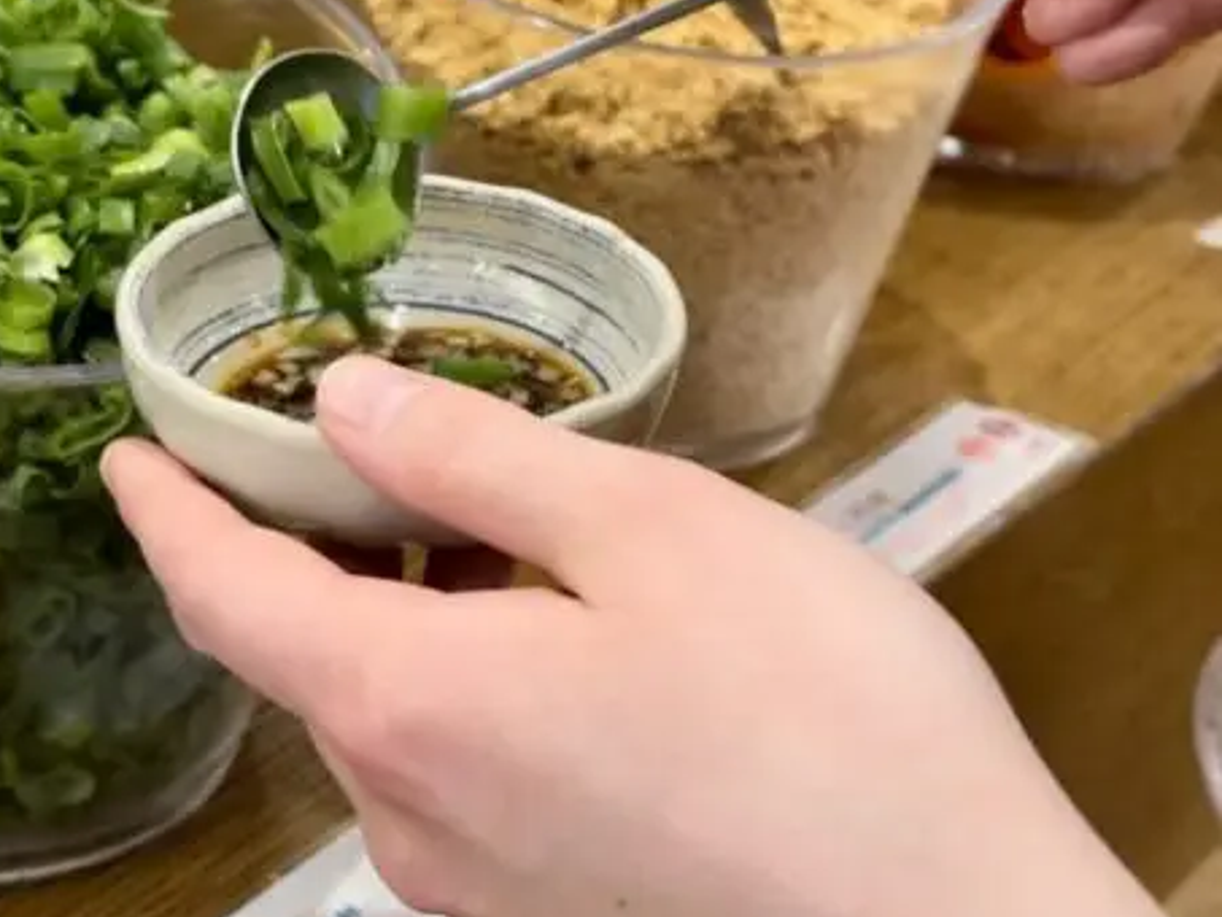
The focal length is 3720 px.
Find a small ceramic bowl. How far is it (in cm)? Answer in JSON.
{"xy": [422, 287], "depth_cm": 78.4}
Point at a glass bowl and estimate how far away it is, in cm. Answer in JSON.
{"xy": [659, 109], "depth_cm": 95.4}
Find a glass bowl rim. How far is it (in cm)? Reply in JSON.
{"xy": [565, 25], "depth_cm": 94.9}
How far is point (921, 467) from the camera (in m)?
1.02
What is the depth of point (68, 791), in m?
0.84
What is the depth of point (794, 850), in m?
0.67
